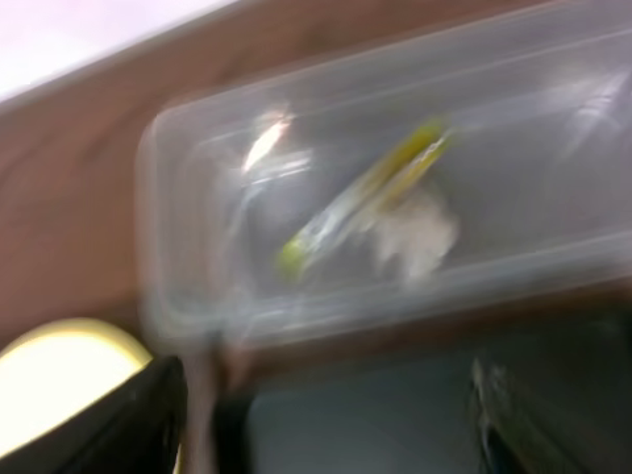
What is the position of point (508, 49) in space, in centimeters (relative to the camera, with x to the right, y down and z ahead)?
(11.2, -10.9, 24.5)

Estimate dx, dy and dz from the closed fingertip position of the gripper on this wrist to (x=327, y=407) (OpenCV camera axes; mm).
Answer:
(6, 79, 188)

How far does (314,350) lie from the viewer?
294 mm

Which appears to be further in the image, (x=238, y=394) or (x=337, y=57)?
(x=337, y=57)

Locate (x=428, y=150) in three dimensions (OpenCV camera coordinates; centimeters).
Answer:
(7.6, -5.8, 28.7)

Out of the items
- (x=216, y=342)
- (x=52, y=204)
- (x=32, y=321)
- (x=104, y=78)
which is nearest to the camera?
(x=216, y=342)

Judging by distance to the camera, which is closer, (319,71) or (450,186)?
(319,71)

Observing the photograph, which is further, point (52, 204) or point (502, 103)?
point (52, 204)

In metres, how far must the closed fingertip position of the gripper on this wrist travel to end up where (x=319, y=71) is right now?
0.191

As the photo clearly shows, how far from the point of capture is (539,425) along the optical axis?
0.064 meters

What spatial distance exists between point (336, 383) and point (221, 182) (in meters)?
0.171

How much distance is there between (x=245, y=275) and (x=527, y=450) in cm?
26.5

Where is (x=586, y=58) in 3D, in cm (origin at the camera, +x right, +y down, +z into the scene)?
(16.7, -11.0, 25.8)

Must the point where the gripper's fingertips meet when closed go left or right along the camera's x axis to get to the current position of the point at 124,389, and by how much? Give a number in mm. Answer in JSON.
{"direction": "left", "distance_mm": 34}

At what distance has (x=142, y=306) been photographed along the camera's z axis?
0.333 m

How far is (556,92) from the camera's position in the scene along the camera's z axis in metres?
0.285

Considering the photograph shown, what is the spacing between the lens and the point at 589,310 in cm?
26.6

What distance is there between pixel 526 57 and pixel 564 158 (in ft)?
0.280

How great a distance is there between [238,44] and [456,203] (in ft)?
0.813

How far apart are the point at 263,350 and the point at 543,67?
10.23 inches

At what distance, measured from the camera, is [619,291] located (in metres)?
0.268

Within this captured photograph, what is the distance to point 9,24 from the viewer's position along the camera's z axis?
35.9cm

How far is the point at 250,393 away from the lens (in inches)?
11.58

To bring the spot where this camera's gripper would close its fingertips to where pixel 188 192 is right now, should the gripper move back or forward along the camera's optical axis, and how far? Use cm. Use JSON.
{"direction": "forward", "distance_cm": 16.9}

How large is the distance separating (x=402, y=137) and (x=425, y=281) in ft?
0.331

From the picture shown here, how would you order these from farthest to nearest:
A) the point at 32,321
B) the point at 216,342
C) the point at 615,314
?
the point at 32,321, the point at 216,342, the point at 615,314

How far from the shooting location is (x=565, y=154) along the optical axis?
29.8cm
